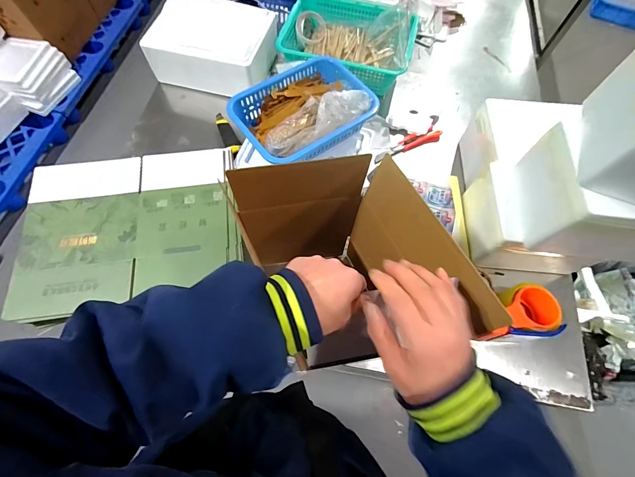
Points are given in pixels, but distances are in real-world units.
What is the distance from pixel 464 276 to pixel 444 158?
542mm

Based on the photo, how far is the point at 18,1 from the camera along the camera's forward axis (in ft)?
4.84

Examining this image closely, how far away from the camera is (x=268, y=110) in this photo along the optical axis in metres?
0.76

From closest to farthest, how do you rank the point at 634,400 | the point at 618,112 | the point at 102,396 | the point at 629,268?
the point at 102,396 → the point at 618,112 → the point at 634,400 → the point at 629,268

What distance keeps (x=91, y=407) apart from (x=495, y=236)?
2.061ft

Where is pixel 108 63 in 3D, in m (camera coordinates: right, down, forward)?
(-1.253, -1.051, 1.870)

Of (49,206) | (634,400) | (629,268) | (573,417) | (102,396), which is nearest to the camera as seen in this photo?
(102,396)

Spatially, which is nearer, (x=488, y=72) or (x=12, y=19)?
(x=488, y=72)

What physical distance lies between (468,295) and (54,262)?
69.9cm

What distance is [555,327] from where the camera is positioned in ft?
1.88

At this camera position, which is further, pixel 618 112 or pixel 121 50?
pixel 121 50

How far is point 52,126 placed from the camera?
161.9cm

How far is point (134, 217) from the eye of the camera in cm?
64.7

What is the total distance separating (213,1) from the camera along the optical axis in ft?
2.76

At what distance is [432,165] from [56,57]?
6.308 ft

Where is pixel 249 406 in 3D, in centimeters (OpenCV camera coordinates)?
(-9.1, 22.4, 41.6)

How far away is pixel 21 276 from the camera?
0.59 m

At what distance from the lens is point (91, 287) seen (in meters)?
0.59

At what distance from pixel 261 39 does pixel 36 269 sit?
716 millimetres

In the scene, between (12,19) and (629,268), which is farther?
(12,19)

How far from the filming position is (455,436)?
24.0 cm

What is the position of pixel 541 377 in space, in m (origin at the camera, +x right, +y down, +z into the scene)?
(0.422, 0.260, 0.597)

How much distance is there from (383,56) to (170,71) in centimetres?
57.2
